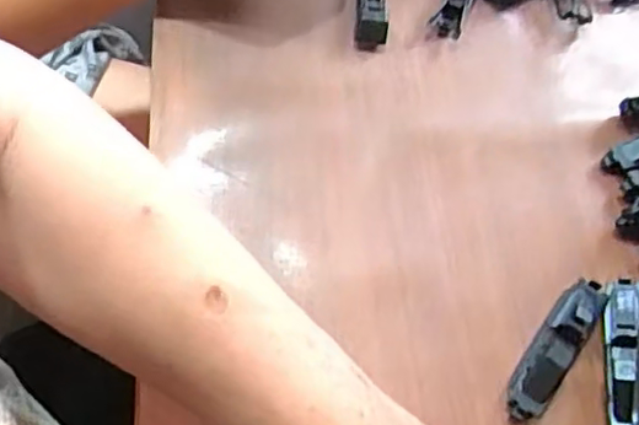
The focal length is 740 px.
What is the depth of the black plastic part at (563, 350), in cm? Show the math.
Opposite edges: (595, 281), (511, 420)
Physical span ≈ 7.7 cm
Apparent span = √((595 − 511)² + (420 − 281)²) = 162 px
Depth = focal length × physical span ÷ apparent span = 740 × 7.7 ÷ 162 = 35.2 cm
